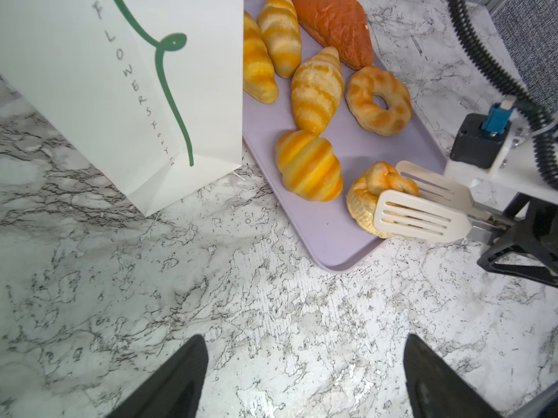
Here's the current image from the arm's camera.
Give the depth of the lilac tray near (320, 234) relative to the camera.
274 millimeters.
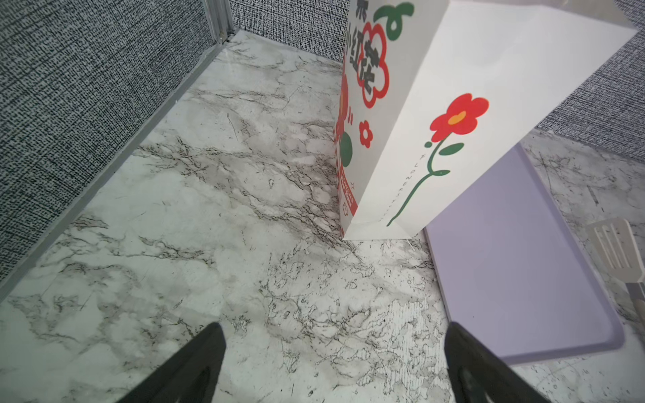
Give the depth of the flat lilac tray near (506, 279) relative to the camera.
341 millimeters.
